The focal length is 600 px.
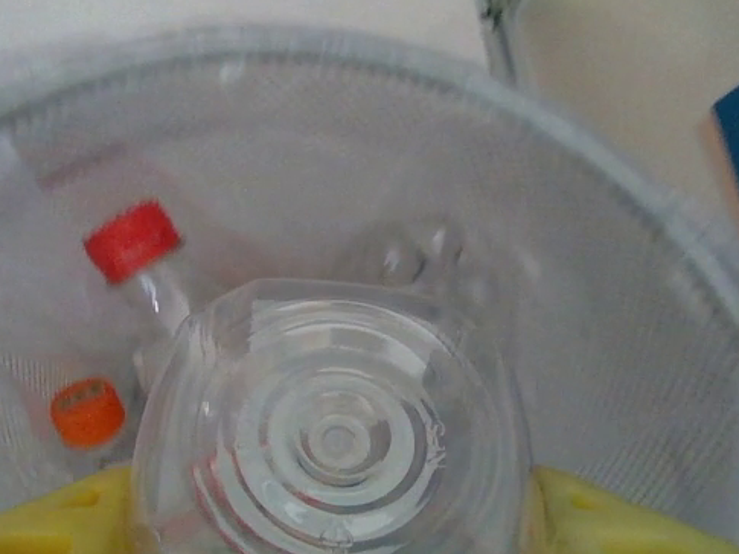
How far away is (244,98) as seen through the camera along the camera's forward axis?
0.176 metres

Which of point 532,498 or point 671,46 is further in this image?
point 671,46

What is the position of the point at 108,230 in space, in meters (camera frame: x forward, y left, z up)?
(0.186, 0.083, 0.015)

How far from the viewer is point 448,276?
228 mm

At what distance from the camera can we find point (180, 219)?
0.212m

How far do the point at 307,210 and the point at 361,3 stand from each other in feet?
1.184

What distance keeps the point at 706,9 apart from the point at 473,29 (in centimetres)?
19.4

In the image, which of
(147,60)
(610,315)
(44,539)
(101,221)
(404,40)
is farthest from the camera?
(404,40)

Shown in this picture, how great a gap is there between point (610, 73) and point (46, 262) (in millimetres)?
440

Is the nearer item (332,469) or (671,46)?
(332,469)

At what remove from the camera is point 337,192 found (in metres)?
0.218

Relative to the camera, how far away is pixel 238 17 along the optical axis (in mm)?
491

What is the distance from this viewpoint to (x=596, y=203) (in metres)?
0.192

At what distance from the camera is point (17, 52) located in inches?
17.50

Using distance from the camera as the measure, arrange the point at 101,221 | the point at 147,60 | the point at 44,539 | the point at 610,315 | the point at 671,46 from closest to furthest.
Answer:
the point at 44,539, the point at 147,60, the point at 101,221, the point at 610,315, the point at 671,46

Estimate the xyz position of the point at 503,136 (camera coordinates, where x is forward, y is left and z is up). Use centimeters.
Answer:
(19.0, -4.1, 4.4)

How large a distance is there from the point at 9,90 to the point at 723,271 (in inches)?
7.72

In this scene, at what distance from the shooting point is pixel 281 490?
0.081m

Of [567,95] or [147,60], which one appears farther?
[567,95]

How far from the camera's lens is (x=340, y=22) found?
509 millimetres

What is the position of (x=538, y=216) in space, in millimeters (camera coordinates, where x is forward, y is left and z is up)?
(207, -57, 20)

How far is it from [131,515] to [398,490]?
0.037 meters

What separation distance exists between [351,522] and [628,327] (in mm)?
154
